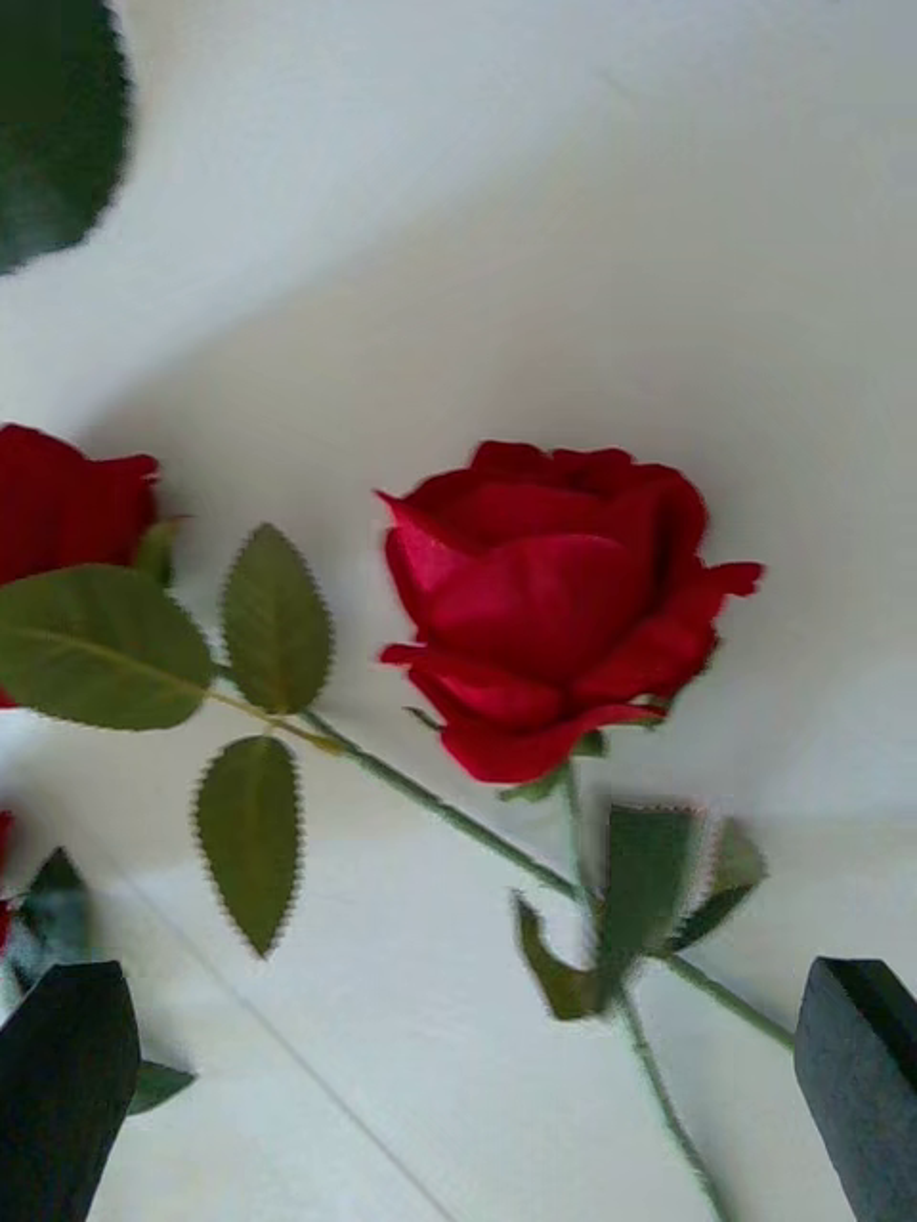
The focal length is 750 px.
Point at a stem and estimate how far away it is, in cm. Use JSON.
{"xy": [631, 1016], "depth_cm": 24.1}
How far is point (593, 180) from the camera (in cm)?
18.6
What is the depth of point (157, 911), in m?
0.284
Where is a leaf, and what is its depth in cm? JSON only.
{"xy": [106, 646], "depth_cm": 19.7}
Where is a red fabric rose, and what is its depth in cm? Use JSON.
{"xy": [48, 503], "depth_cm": 19.4}
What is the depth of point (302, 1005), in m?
0.277
